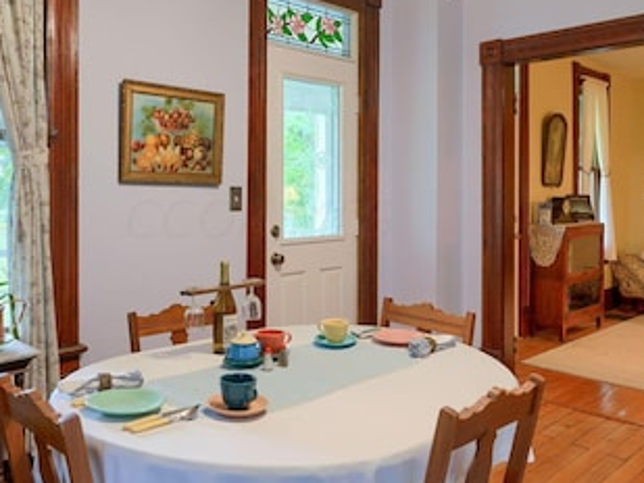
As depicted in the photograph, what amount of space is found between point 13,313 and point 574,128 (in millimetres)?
5581

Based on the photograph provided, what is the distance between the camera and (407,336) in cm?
231

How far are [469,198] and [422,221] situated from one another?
393mm

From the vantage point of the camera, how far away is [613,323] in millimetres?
6490

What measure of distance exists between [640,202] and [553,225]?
236 centimetres

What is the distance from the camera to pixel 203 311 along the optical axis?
8.15 feet

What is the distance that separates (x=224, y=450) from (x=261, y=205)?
2.22 metres

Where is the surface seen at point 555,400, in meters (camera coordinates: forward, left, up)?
(4.20, -1.46, -1.01)

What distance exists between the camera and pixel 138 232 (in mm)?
2921

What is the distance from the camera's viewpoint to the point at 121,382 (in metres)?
1.76

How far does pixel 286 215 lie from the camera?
3.70m

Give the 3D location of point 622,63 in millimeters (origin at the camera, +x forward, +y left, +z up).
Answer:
(6692, -3042, 1842)

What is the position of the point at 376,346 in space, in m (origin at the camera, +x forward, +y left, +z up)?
(2.25, -0.18, -0.37)

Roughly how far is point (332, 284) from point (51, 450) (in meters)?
2.68

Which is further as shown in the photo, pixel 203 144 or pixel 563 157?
pixel 563 157

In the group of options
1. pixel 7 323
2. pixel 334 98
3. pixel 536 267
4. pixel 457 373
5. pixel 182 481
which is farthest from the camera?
pixel 536 267

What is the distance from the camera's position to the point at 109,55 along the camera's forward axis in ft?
9.03

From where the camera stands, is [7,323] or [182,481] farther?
[7,323]

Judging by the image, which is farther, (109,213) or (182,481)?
(109,213)

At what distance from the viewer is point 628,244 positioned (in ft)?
24.3

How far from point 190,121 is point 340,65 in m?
1.29

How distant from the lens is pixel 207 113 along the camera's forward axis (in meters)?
3.15

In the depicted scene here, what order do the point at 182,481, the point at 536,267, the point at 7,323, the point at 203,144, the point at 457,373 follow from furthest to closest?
the point at 536,267 → the point at 203,144 → the point at 7,323 → the point at 457,373 → the point at 182,481
